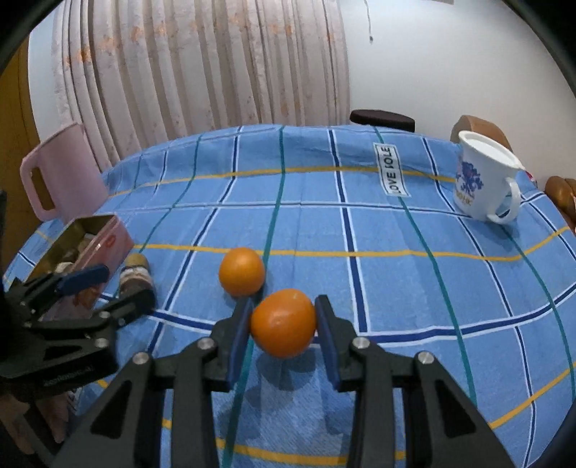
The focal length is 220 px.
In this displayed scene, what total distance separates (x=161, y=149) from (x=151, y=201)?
13.1cm

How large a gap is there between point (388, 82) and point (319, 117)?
3.032 feet

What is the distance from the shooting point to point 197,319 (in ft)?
0.503

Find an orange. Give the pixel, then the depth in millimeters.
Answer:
(283, 322), 98 millimeters

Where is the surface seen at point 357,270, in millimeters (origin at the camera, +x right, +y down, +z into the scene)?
(61, 20, 170)

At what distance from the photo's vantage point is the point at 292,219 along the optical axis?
231 millimetres

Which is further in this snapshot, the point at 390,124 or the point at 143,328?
the point at 390,124

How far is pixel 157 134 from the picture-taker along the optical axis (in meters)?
0.868

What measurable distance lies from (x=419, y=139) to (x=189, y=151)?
390 millimetres

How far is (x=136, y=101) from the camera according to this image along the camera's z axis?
2.379ft

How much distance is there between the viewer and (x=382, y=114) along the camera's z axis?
1630 mm

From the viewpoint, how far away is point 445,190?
250mm

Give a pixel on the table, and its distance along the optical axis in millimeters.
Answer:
(396, 288), 151 millimeters

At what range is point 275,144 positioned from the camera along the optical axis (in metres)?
0.307

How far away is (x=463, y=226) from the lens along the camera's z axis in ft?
0.635

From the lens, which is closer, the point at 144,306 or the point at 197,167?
the point at 144,306

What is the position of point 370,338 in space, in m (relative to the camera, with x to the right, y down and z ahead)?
(0.058, 0.060, 0.126)

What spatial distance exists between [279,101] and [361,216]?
5.123 feet

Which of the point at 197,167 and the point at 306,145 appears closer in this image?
the point at 306,145
